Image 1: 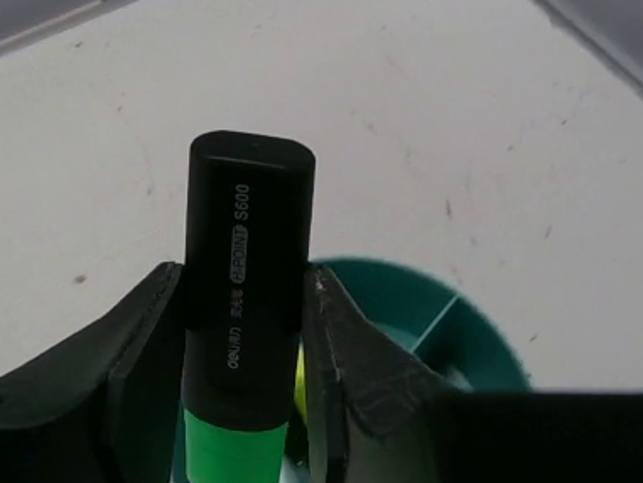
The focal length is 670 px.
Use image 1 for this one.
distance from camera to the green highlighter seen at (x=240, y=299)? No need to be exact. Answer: 136 mm
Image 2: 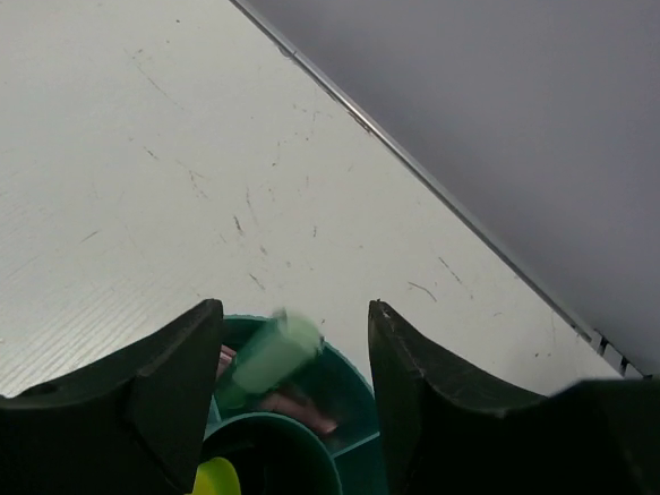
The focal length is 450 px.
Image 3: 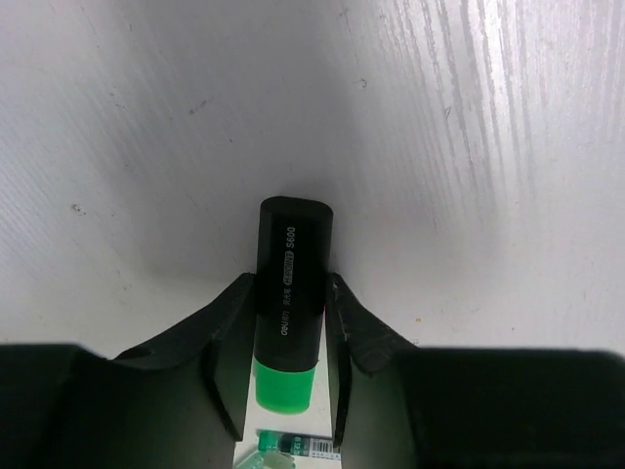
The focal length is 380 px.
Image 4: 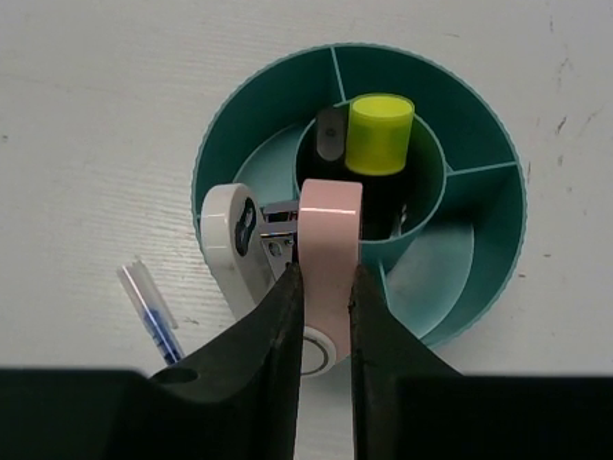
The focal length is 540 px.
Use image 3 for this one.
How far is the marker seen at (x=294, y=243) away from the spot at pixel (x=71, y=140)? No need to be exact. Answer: 80 mm
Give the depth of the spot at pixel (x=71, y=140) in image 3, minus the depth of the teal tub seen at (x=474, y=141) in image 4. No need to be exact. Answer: -143 mm
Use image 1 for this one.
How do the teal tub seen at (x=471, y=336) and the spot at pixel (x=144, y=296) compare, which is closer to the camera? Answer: the spot at pixel (x=144, y=296)
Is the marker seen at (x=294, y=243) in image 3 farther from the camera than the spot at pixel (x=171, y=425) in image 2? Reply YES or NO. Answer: YES
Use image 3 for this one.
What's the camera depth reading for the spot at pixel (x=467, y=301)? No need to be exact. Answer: 151 mm
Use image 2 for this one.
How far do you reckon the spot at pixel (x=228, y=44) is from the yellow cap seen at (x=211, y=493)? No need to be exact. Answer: 361 mm
